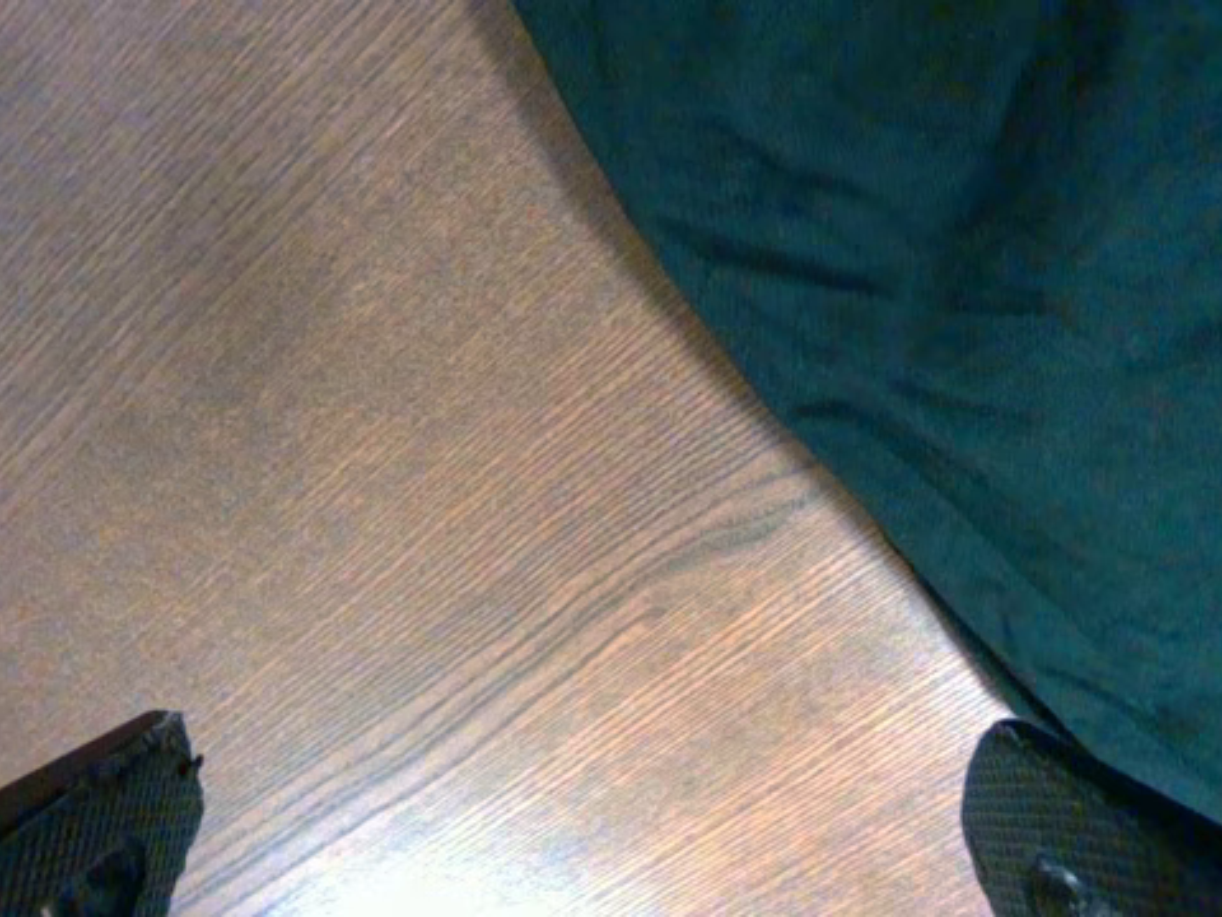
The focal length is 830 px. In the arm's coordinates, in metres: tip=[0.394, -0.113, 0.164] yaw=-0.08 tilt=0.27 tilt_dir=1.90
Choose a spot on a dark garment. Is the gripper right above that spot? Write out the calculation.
Dark garment: pixel (1014, 215)
Going straight down, the gripper lands at: (642, 466)
Gap right in the picture ≈ 0.105 m
Gap up in the picture ≈ 0.077 m
Picture right, in the arm's axes = (cos(yaw), sin(yaw)) = (cos(-0.08), sin(-0.08)) = (0.997, -0.080)
Picture up, in the arm's axes = (-sin(yaw), cos(yaw)) = (0.080, 0.997)
Move = gap right × picture right + gap up × picture up = 0.105 × (0.997, -0.080) + 0.077 × (0.080, 0.997) = (0.111, 0.068) m
Goal = tip + move = (0.394, -0.113) + (0.111, 0.068) = (0.505, -0.045) m
Distance to move = √(0.111² + 0.068²) = 0.130 m
Lined up (within 0.02 m)? 0.130 ≥ 0.02, so no
